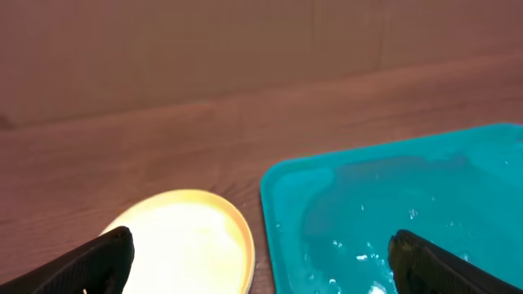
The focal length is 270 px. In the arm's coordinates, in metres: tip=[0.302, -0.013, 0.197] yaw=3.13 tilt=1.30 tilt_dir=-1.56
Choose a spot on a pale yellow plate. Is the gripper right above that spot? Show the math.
Pale yellow plate: pixel (189, 228)
Spot straight below the gripper: below the image
Gap right in the image ≈ -0.110 m
Gap up in the image ≈ 0.132 m
Image right, in the arm's axes = (cos(yaw), sin(yaw)) = (cos(3.13), sin(3.13)) = (-1.000, 0.012)
Image up, in the arm's axes = (-sin(yaw), cos(yaw)) = (-0.012, -1.000)
Move = gap right × image right + gap up × image up = -0.110 × (-1.000, 0.012) + 0.132 × (-0.012, -1.000) = (0.108, -0.133) m
Target = tip + move = (0.302, -0.013) + (0.108, -0.133) = (0.410, -0.146) m
Length of the move = √(0.108² + (-0.133)²) = 0.171 m
Lined up (within 0.02 m)? 0.171 ≥ 0.02, so no
